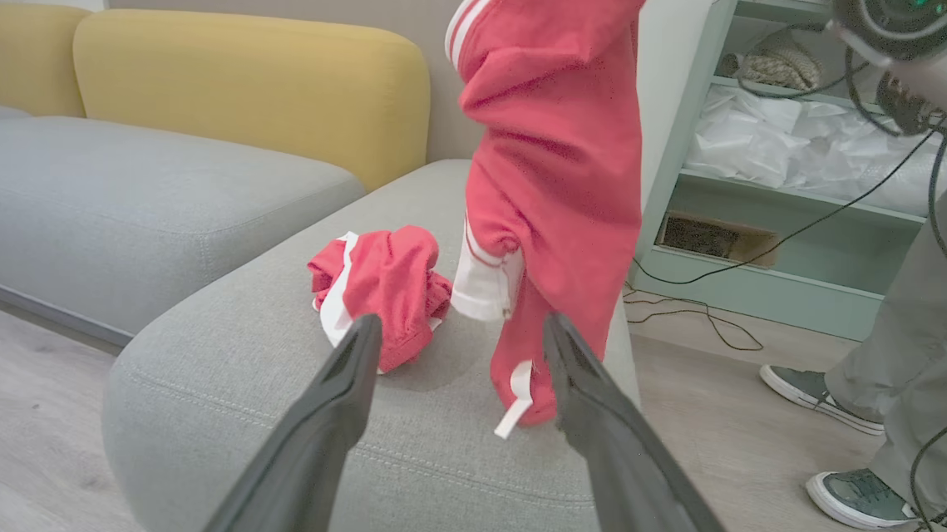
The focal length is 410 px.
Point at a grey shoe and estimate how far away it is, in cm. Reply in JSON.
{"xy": [854, 498], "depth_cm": 69.1}
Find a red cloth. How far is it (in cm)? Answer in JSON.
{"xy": [396, 290], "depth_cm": 37.2}
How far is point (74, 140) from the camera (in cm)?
96.0
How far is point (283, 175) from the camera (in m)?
0.922
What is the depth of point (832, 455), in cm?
83.9
